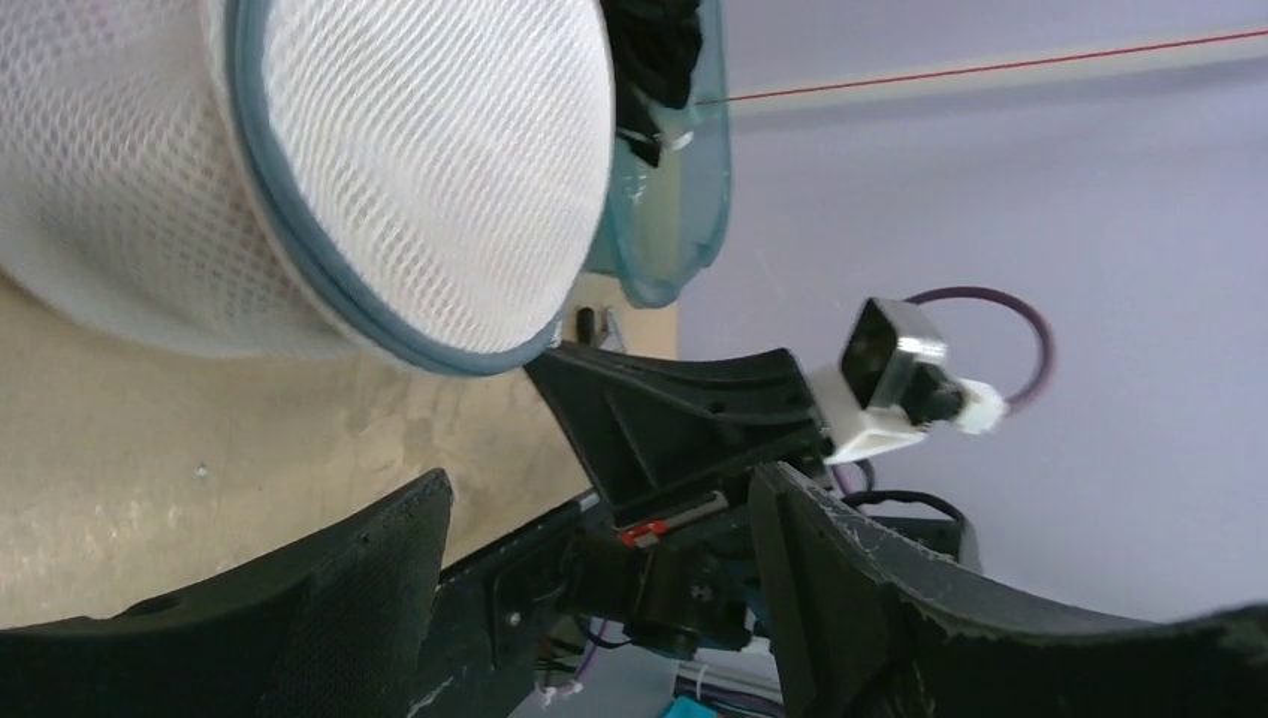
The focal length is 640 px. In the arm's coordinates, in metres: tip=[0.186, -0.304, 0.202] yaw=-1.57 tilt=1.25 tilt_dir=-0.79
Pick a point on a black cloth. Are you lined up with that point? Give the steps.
Black cloth: pixel (663, 60)
Where the gripper would land if lowered vertically: (116, 406)
Error right in the picture ≈ 0.357 m
Error up in the picture ≈ 0.229 m
Picture right, in the arm's axes = (cos(yaw), sin(yaw)) = (cos(-1.57), sin(-1.57)) = (0.001, -1.000)
Picture up, in the arm's axes = (-sin(yaw), cos(yaw)) = (1.000, 0.001)
Move = error right × picture right + error up × picture up = 0.357 × (0.001, -1.000) + 0.229 × (1.000, 0.001) = (0.229, -0.357) m
Target = tip + move = (0.186, -0.304) + (0.229, -0.357) = (0.415, -0.661) m
Distance to move = √(0.229² + (-0.357)²) = 0.424 m
Lined up (within 0.02 m)? 0.424 ≥ 0.02, so no
